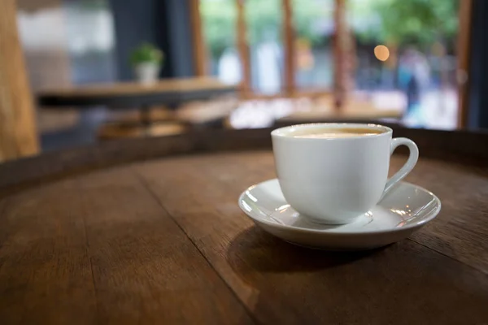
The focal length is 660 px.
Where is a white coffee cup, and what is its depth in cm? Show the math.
Position in the image: (336, 169)
Edges: (277, 172), (416, 162)
Apparent span = sqrt((416 - 277)^2 + (172 - 162)^2) = 139 px
Actual span: about 10.5 cm
Depth = focal length * actual span / apparent span = 660 * 10.5 / 139 = 49.9 cm
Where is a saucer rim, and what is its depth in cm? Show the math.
Position in the image: (346, 233)
Edges: (239, 207), (434, 217)
Apparent span = sqrt((434 - 239)^2 + (217 - 207)^2) = 195 px
Actual span: about 14.3 cm
Depth = focal length * actual span / apparent span = 660 * 14.3 / 195 = 48.4 cm
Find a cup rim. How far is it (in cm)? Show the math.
Position in the image: (372, 126)
Edges: (271, 132), (391, 129)
Apparent span = sqrt((391 - 271)^2 + (132 - 129)^2) = 120 px
Actual span: about 10.0 cm
Depth = focal length * actual span / apparent span = 660 * 10.0 / 120 = 55.0 cm
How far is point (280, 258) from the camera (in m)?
0.481
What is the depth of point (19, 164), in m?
0.776
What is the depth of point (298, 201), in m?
0.514
